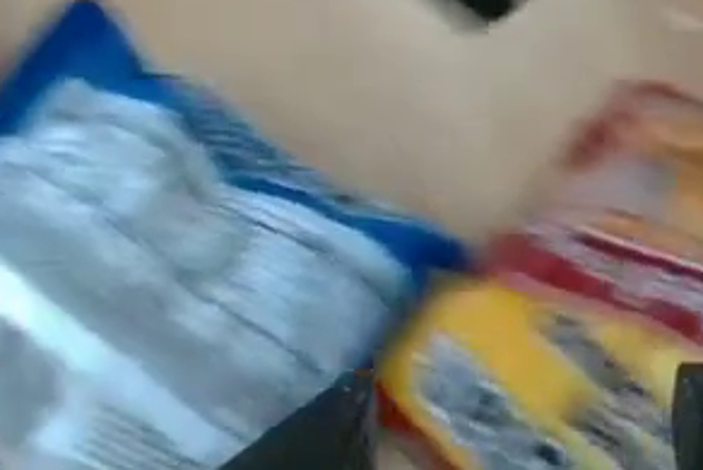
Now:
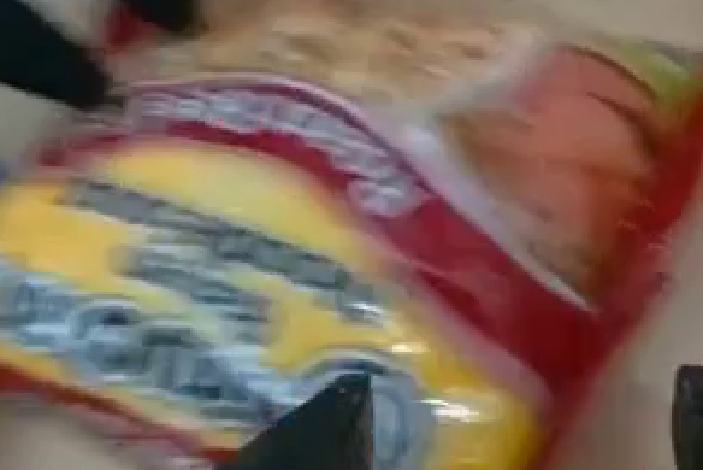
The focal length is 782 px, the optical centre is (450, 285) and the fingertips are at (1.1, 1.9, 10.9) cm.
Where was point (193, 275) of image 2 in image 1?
[638, 457]
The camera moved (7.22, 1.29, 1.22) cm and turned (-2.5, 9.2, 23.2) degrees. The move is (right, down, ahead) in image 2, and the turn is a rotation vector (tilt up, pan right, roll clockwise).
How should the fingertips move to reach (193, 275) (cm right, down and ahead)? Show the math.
Match in image 1: (638, 457)
Lens distortion: small
With the camera's turn undone = (638, 457) rotated by (2.5, -9.2, -23.2) degrees = (555, 358)
Shift in x = 555 - 193 = 362 px
Pixels from centre = 555 - 450 = 105 px
Depth = (focal length * move right - pixels from centre * move ahead) / shift = (782 * 7.22 - 105 * 1.22) / 362 = (5646.04 - 128.1) / 362 = 5517.94 / 362 = 15.2 cm
Right of the camera = (x - centre x) * depth / focal length = (193 - 450) * 15.2 / 782 = -5.0 cm
Down from the camera = (y - centre y) * depth / focal length = (275 - 285) * 15.2 / 782 = -0.2 cm
Offset = (right, down, depth) - fingertips = (-5.0, -0.2, 15.2) - (1.1, 1.9, 10.9) = (-6.1, -2.1, 4.3) cm
Between the fingers? no
